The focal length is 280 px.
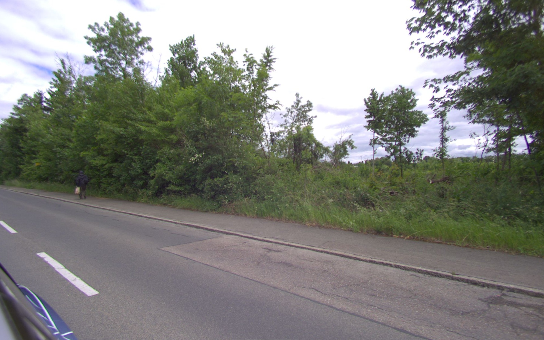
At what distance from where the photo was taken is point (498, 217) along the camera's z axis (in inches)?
266

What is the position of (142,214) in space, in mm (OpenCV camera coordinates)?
(-4898, 1736, 11019)

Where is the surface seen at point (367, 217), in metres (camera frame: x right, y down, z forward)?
(2.86, 1.35, 8.08)

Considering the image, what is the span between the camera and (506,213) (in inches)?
249

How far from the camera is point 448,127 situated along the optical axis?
18.7 m

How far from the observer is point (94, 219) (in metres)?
10.1

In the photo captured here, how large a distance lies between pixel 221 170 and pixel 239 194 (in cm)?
142

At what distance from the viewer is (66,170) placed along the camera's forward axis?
23.3 metres

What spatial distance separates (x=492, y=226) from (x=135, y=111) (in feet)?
53.1

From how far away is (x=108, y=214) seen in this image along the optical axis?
12.0 m

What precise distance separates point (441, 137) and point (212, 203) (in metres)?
16.4

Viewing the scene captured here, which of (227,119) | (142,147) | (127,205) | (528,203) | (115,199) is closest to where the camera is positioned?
(528,203)

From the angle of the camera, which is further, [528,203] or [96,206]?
[96,206]

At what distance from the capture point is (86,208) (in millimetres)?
13819

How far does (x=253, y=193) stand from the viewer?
11.0 metres

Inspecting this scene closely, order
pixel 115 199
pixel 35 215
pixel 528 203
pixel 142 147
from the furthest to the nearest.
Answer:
pixel 115 199 > pixel 142 147 > pixel 35 215 > pixel 528 203

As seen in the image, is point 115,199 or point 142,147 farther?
point 115,199

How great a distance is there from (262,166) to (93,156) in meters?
15.5

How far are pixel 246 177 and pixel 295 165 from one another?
2.49 meters

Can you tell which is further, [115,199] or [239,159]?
[115,199]

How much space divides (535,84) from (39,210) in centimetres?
1762

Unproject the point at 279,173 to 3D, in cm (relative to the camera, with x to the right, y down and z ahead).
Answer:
(42, 15, 1034)

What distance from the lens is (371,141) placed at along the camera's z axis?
26506 millimetres
